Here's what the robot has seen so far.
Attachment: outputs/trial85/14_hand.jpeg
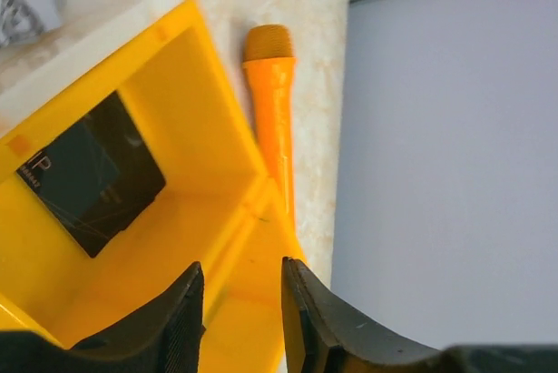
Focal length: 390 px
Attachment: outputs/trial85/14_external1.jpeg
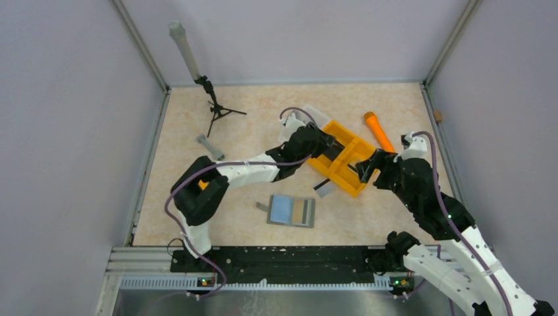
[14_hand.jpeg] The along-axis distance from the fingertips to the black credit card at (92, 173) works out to 9 cm.
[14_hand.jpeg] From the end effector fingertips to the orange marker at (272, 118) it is 25 cm.
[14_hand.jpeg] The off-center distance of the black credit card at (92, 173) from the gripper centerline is 10 cm to the left.
